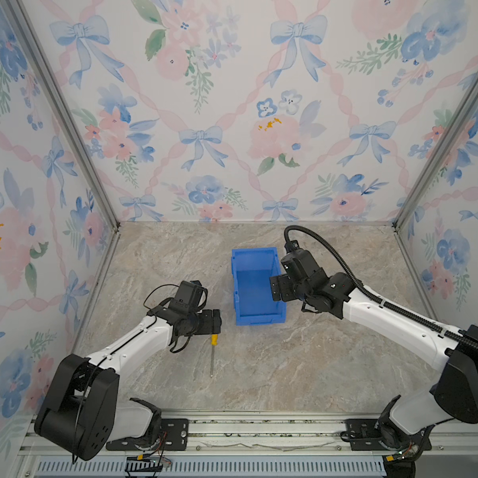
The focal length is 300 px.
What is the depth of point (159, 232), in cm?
120.4
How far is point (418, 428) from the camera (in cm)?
61.4
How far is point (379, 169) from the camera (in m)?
1.063
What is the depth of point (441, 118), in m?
0.917
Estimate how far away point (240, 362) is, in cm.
87.6
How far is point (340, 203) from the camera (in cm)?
118.6
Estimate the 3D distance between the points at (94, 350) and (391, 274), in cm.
102.4
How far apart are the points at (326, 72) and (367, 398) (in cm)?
90.7
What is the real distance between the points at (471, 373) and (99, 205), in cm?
118.5
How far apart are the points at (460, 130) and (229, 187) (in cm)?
75.9
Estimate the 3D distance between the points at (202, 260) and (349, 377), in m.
0.617
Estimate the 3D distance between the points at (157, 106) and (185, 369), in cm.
78.5
